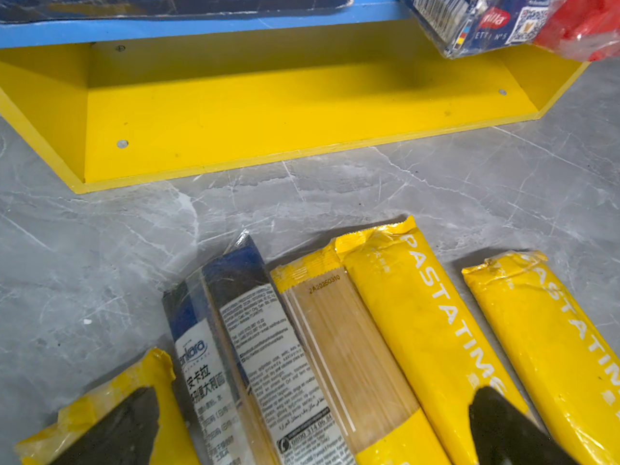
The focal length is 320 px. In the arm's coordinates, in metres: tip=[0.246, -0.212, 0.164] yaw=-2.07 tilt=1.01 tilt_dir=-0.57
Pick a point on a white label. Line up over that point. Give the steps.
White label: pixel (317, 460)
Going straight down, the gripper lands at: (292, 418)
Gap right in the picture ≈ 0.015 m
Gap up in the picture ≈ -0.019 m
Picture right, in the arm's axes = (cos(yaw), sin(yaw)) = (cos(-2.07), sin(-2.07)) = (-0.479, -0.878)
Picture up, in the arm's axes = (-sin(yaw), cos(yaw)) = (0.878, -0.479)
Move = gap right × picture right + gap up × picture up = 0.015 × (-0.479, -0.878) + (-0.019) × (0.878, -0.479) = (-0.024, -0.004) m
Target = tip + move = (0.246, -0.212) + (-0.024, -0.004) = (0.222, -0.216) m
Length of the move = √((-0.024)² + (-0.004)²) = 0.024 m
Lined up before the move (within 0.02 m)? 0.024 ≥ 0.02, so no
